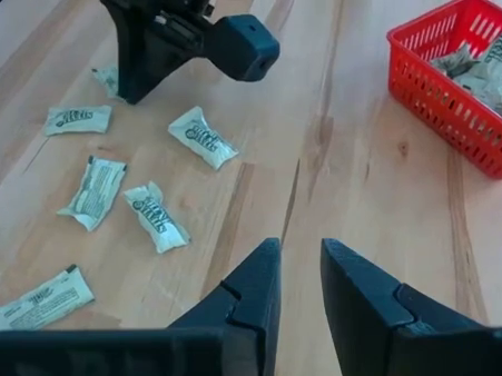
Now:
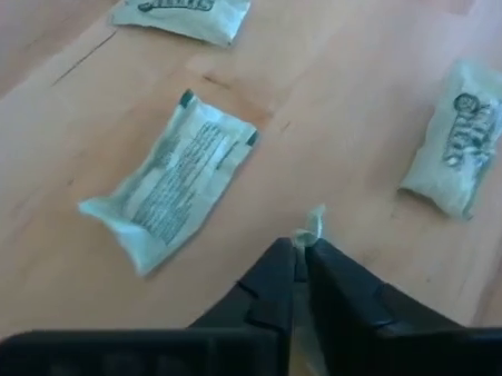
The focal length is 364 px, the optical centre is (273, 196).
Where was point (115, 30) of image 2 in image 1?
[47, 138]
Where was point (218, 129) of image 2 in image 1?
[108, 168]
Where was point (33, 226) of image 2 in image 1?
[37, 229]
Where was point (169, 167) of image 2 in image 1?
[90, 188]
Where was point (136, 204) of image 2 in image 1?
[80, 206]
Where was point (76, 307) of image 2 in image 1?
[66, 251]
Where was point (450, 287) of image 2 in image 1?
[216, 200]
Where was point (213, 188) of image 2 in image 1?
[112, 191]
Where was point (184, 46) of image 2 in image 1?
[84, 136]
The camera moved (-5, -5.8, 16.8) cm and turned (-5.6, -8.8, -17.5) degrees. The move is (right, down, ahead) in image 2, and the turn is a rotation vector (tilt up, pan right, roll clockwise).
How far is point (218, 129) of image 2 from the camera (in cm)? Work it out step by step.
In image 1: (108, 168)
Lens distortion: small
Without the rotation = (108, 168) rotated by (5.6, 8.8, 17.5) degrees = (189, 96)
Parallax in y = 96 - 129 = -33 px
Pixels from centre = 96 - 196 = -100 px
Depth = (focal length × move down - pixels from centre × move ahead) / parallax = (364 × (-5.8) - (-100) × 16.8) / (-33) = (-2111.2 - (-1680)) / (-33) = -431.2 / (-33) = 13.1 cm
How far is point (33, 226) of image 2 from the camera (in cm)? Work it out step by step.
In image 1: (37, 229)
Lens distortion: small
Without the rotation = (37, 229) rotated by (5.6, 8.8, 17.5) degrees = (114, 134)
Parallax in y = 134 - 226 = -92 px
Pixels from centre = 134 - 196 = -62 px
Depth = (focal length × move down - pixels from centre × move ahead) / parallax = (364 × (-5.8) - (-62) × 16.8) / (-92) = (-2111.2 - (-1041.6)) / (-92) = -1069.6 / (-92) = 11.6 cm
